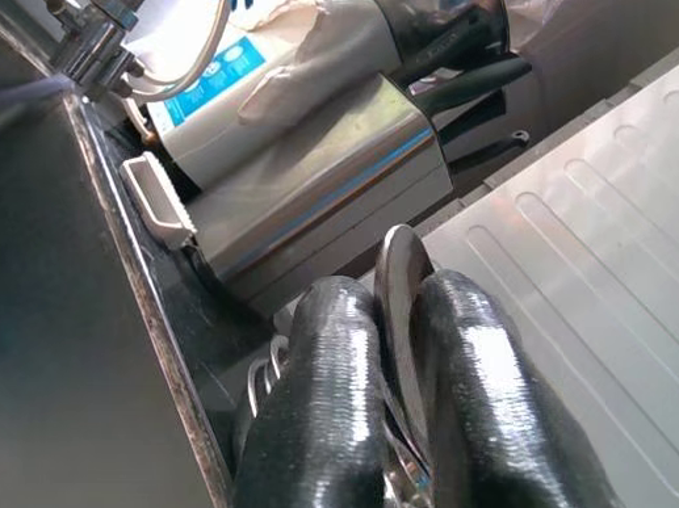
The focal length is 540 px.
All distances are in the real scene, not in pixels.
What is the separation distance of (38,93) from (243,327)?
0.822 feet

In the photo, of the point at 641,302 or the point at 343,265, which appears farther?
the point at 641,302

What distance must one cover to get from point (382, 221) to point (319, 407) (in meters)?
0.419

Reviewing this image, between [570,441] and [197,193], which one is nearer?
[570,441]

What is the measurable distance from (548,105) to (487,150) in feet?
0.772

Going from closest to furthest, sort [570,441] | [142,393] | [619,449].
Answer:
1. [570,441]
2. [142,393]
3. [619,449]

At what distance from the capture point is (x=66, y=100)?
0.432 m

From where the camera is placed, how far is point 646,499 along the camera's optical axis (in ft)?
1.757

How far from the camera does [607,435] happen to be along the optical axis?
566 mm

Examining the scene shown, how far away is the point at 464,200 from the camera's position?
74.1cm

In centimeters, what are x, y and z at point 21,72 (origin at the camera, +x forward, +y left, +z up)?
(42.2, 25.0, 14.3)

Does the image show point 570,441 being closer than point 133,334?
Yes

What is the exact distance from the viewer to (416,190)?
473 mm

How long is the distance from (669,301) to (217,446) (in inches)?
22.06

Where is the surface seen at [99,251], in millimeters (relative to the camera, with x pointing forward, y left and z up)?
(350, 159, 2)

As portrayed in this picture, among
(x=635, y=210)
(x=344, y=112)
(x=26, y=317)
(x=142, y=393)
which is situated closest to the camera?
(x=142, y=393)

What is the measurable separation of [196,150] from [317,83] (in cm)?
12.2

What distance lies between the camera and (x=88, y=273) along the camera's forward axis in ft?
1.126

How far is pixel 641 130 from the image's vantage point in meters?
0.695

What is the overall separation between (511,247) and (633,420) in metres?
0.251

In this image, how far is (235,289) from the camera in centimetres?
44.3

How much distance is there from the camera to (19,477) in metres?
0.290

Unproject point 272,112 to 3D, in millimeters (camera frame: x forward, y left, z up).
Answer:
(460, 58, 123)
